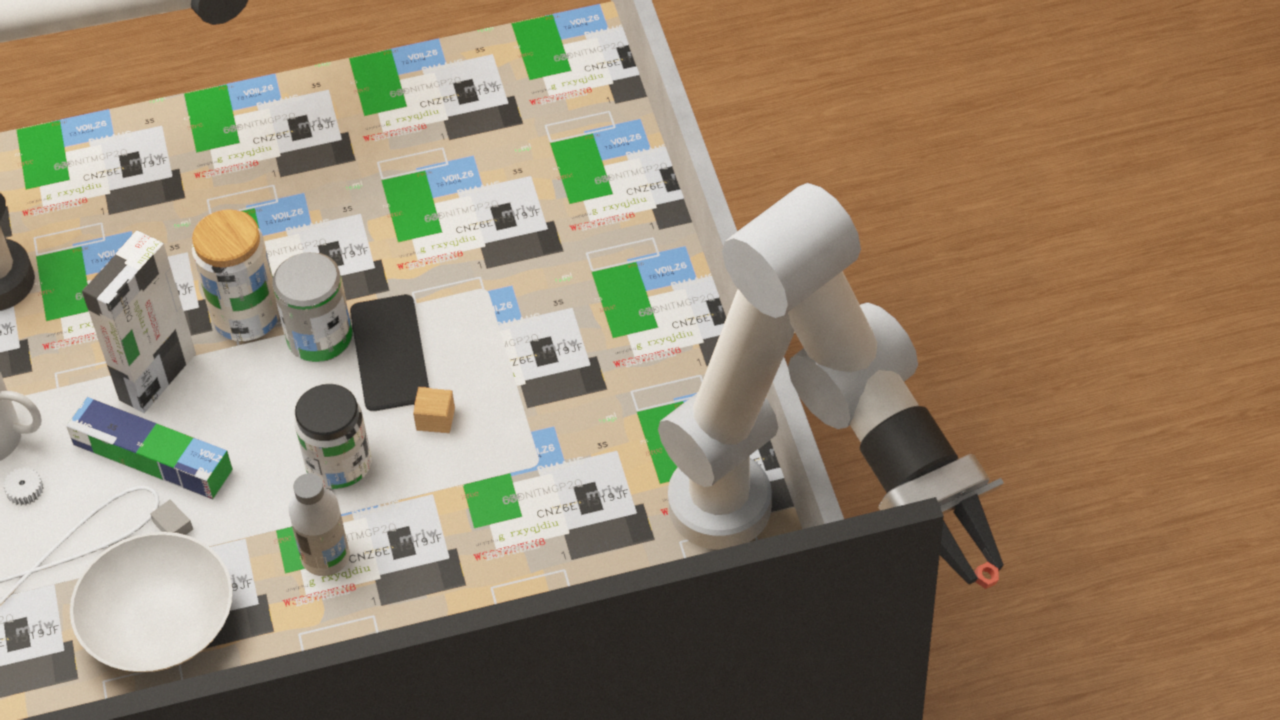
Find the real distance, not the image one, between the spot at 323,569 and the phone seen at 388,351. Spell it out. twenty-nine centimetres
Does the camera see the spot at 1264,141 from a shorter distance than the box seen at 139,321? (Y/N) N
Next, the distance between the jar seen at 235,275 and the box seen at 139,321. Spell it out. twelve centimetres
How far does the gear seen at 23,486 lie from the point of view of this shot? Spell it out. two hundred seventy-five centimetres
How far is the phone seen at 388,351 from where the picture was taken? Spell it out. two hundred eighty-five centimetres
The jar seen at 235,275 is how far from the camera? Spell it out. two hundred seventy-eight centimetres
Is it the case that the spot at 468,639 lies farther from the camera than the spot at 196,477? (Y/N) N
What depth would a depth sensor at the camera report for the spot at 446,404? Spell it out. two hundred seventy-seven centimetres
